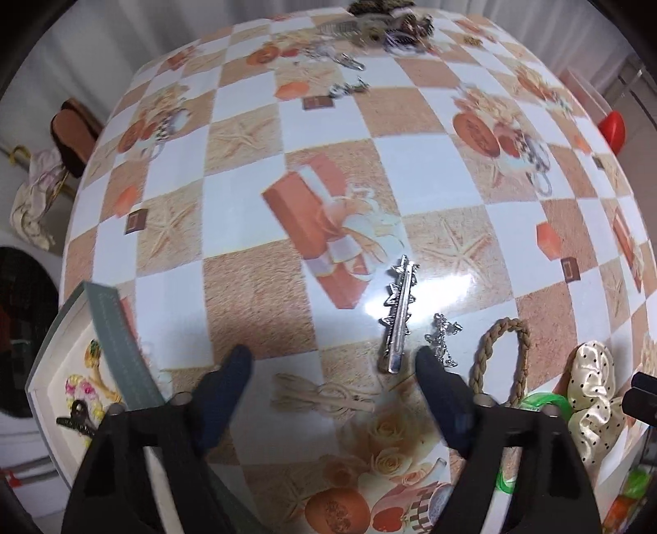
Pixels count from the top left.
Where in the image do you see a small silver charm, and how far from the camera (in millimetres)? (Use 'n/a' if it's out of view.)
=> column 444, row 335, 130 mm
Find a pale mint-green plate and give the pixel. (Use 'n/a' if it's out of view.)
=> n/a
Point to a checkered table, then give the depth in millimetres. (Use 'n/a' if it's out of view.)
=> column 255, row 287, 141 mm
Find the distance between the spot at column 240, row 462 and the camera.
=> About 119 mm
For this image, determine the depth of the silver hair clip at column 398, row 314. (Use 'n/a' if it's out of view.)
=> About 133 mm
